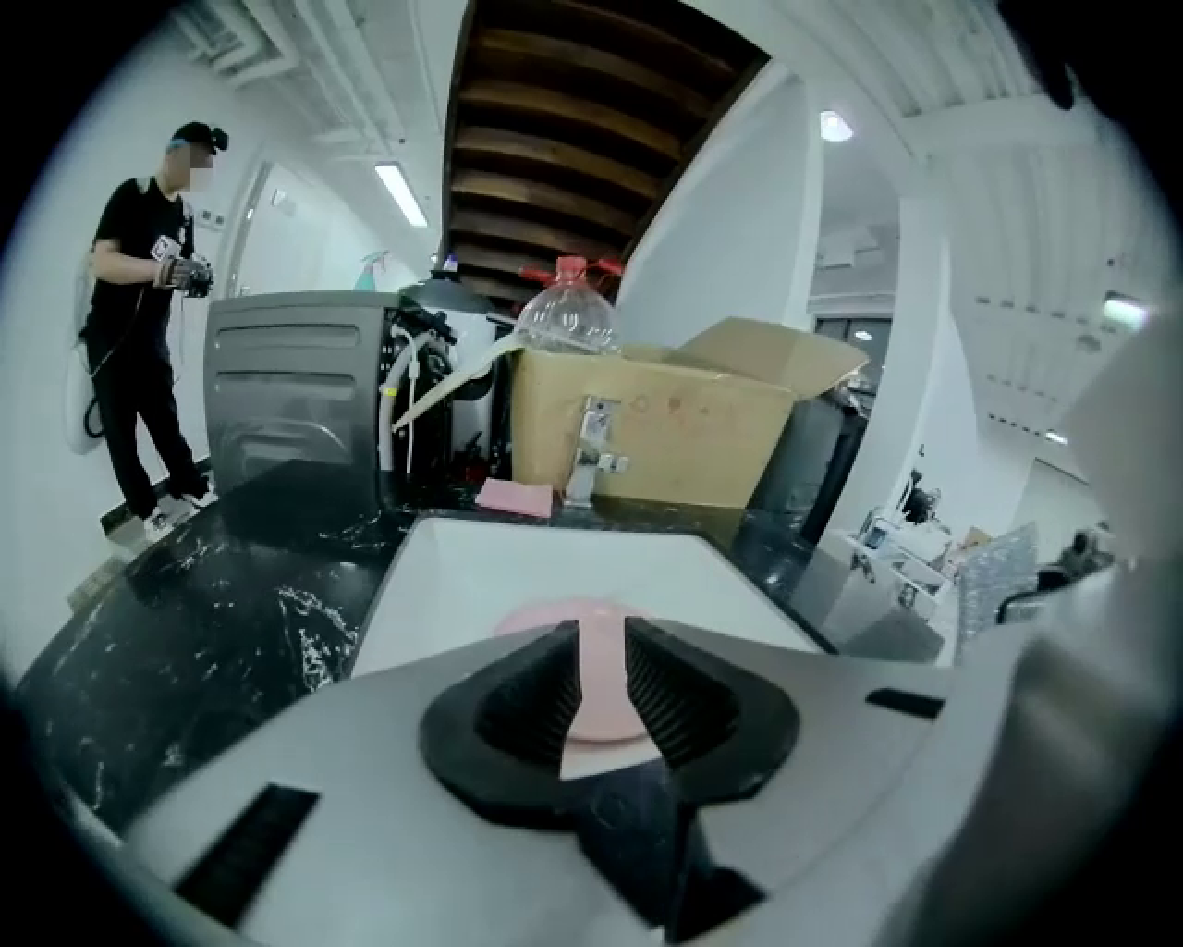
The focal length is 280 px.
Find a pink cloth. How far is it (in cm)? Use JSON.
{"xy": [518, 494], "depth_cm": 42.2}
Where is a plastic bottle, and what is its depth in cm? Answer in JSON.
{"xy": [566, 313], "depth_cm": 51.4}
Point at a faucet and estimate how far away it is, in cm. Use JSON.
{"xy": [594, 448], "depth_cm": 34.7}
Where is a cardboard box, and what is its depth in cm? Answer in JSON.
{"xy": [647, 435], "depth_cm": 48.3}
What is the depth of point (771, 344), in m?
0.675
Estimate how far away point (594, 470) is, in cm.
43.4
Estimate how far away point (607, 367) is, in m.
0.415
